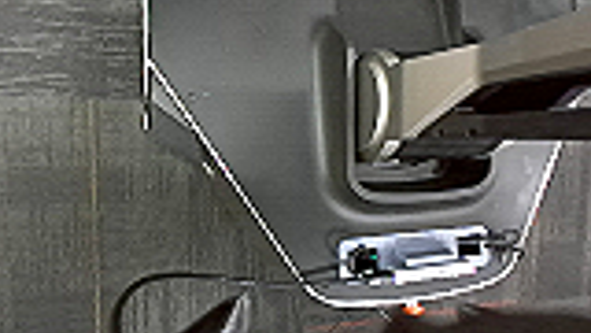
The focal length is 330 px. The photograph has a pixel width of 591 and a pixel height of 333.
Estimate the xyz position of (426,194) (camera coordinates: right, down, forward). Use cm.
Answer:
(16.4, 3.5, 41.9)

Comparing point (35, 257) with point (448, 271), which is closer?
point (448, 271)

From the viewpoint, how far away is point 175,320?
0.68m

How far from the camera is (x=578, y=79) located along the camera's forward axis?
281 millimetres

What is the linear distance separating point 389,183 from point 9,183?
67.3 cm

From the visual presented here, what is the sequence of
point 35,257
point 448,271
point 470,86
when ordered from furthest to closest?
point 35,257 → point 448,271 → point 470,86

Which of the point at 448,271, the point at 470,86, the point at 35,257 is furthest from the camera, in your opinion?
the point at 35,257

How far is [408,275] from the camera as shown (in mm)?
403

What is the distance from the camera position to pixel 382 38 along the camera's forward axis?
1.524 feet

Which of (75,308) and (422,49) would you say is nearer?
(422,49)

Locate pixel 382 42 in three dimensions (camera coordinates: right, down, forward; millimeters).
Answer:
(120, -171, 464)

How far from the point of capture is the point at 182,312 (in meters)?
0.68

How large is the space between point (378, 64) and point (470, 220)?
25.0 cm

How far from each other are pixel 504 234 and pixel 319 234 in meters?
0.28

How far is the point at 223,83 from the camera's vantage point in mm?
376

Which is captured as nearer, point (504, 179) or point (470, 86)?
point (470, 86)

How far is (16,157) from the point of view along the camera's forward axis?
596 mm

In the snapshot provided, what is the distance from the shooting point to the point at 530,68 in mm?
285

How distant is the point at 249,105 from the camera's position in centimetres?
38.3

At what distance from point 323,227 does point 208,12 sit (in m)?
0.28

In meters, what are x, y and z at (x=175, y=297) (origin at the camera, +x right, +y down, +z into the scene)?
(-0.250, 0.273, 0.678)

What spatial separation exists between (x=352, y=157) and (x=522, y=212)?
28.8 centimetres

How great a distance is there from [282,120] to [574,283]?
1.10 m
